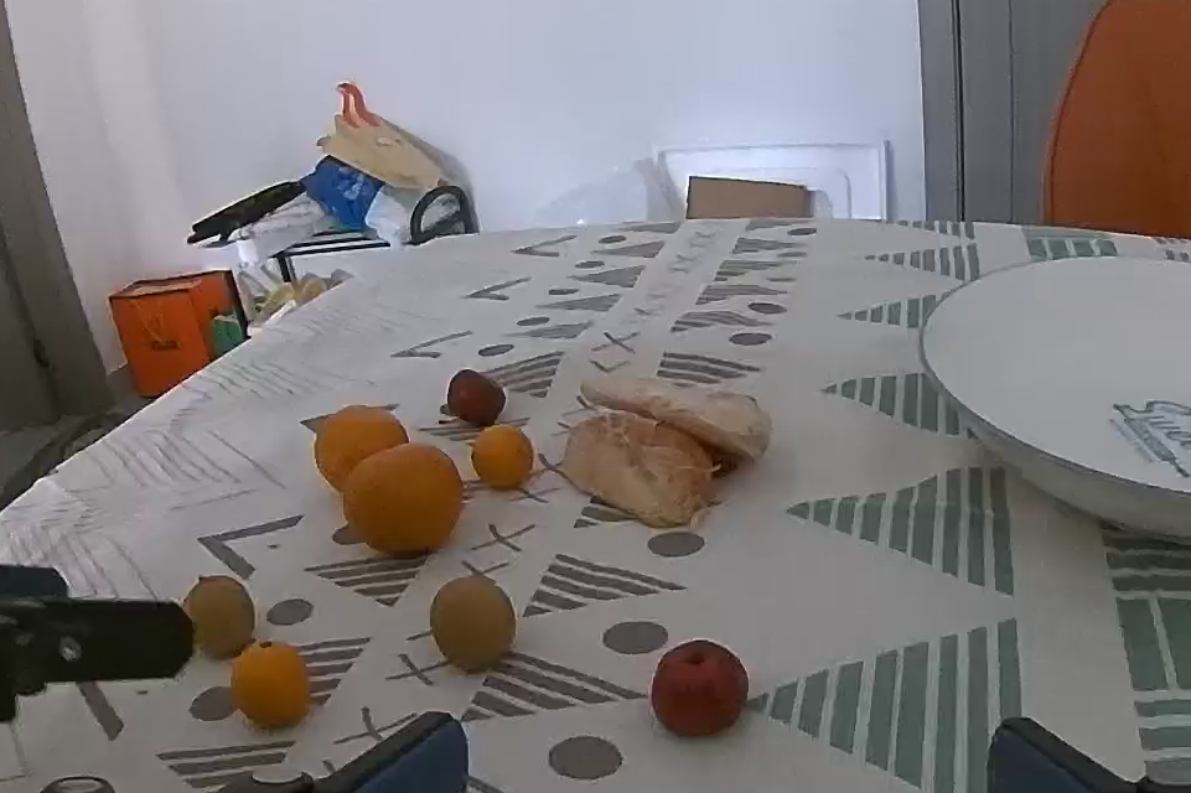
If you cropped inward from the right edge of this photo, which would be cut off first, the small dark red fruit near (700,678) or the small orange fruit near (404,498)?
Answer:
The small dark red fruit
Moving the center of a region of interest from the small dark red fruit near (700,678) over to the small orange fruit near (404,498), is the horizontal move to the left or right?
Answer:
Left
Suppose the white plate near (1176,398) gets nudged to the right in the picture; would it end up more centred?
Answer:
No
